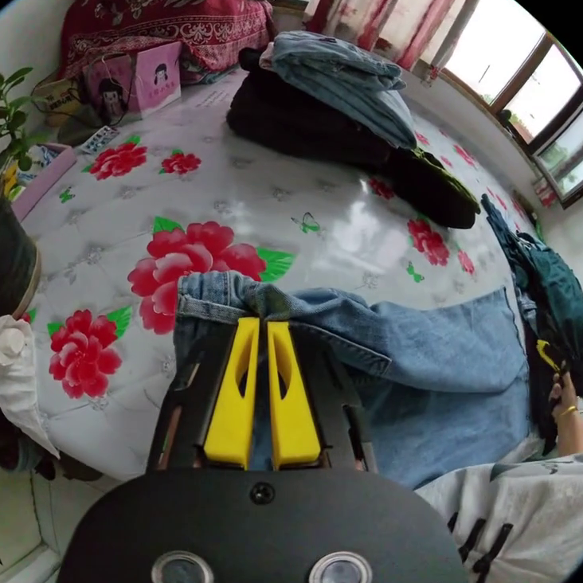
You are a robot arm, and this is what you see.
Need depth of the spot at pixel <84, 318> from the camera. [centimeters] About 24.1 centimetres.
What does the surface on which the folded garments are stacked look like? Glossy and pale, with red flowers
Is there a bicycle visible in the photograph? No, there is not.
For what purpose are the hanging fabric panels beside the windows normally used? Blocking light and providing privacy
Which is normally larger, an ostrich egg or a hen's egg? An ostrich egg
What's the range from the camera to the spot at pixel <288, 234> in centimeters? About 39.0 centimetres.
